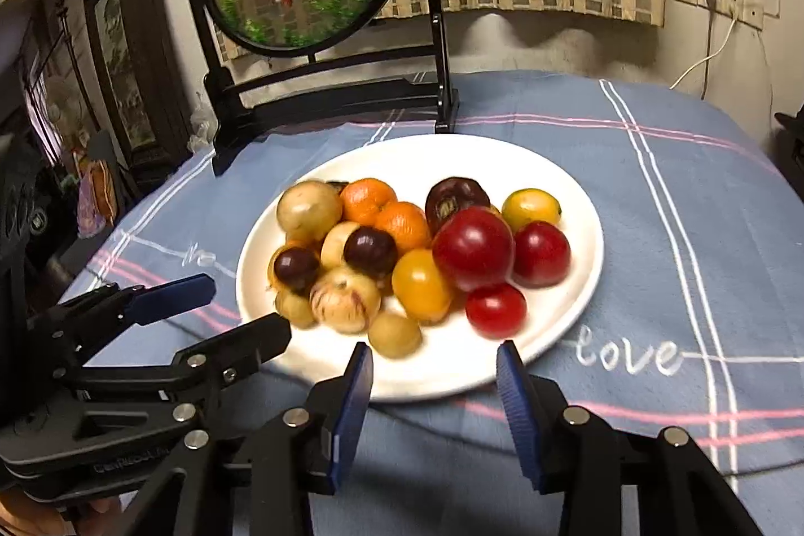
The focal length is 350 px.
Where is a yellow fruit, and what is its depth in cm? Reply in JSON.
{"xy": [420, 288], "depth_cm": 18.9}
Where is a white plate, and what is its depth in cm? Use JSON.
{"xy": [455, 359], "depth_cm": 18.5}
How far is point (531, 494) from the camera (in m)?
0.132
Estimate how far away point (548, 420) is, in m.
0.077
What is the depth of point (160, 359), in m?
0.208
